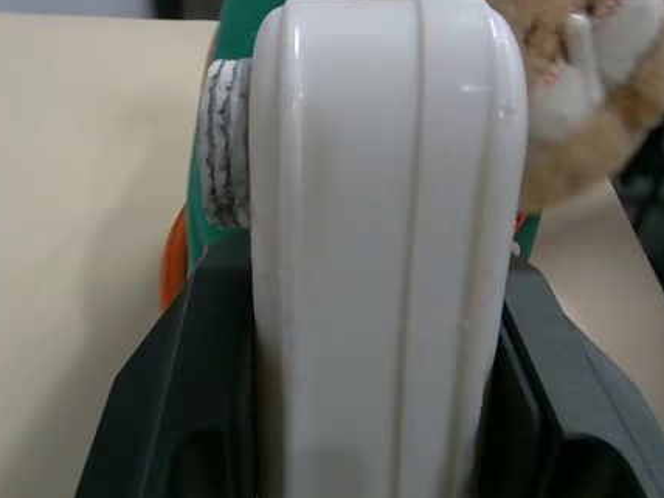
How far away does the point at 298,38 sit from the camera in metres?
0.06

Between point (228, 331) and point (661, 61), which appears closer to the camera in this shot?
point (228, 331)

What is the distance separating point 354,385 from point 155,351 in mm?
20

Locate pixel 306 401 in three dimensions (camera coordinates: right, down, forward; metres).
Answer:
(-0.003, 0.016, 0.064)

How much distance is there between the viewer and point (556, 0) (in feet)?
0.50

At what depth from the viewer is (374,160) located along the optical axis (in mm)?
59

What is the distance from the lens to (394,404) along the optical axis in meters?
0.06

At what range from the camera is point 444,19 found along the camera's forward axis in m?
0.06

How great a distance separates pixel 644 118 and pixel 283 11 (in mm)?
128

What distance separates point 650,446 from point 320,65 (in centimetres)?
4.7

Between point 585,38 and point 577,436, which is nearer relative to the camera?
point 577,436

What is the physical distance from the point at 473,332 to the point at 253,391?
23 mm

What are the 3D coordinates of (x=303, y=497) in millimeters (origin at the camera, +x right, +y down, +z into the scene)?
(-3, 27, 67)

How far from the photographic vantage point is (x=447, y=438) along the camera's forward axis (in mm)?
65

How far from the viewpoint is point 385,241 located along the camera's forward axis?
6.0 cm

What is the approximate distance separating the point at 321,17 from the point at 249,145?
1.5 centimetres

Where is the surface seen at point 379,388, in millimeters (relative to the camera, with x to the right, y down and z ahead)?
(5, 14, 64)

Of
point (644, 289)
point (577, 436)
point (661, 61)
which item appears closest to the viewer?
point (577, 436)

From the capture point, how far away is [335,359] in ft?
0.21

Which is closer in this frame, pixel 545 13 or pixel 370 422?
pixel 370 422

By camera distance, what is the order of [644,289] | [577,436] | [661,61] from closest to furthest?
[577,436] < [661,61] < [644,289]

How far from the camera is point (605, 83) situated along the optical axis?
0.15 metres

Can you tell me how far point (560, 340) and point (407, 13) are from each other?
37mm
